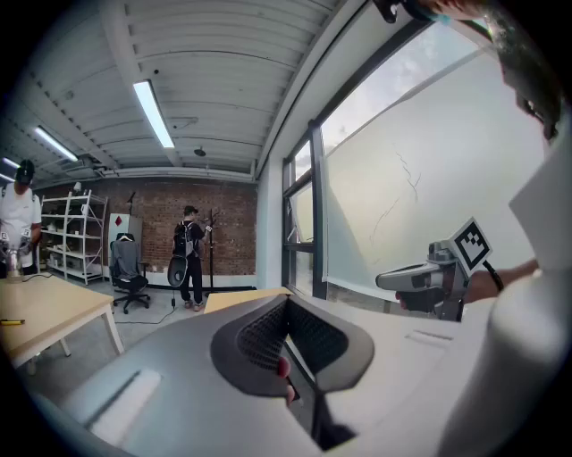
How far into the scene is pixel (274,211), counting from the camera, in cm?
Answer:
215.3 cm
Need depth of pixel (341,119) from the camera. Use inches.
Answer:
43.1 in
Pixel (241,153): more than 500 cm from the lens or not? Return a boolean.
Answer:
False
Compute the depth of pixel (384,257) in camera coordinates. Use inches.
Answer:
29.1 in
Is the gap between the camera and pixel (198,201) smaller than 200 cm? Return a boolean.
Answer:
False
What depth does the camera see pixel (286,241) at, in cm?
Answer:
211.5 cm
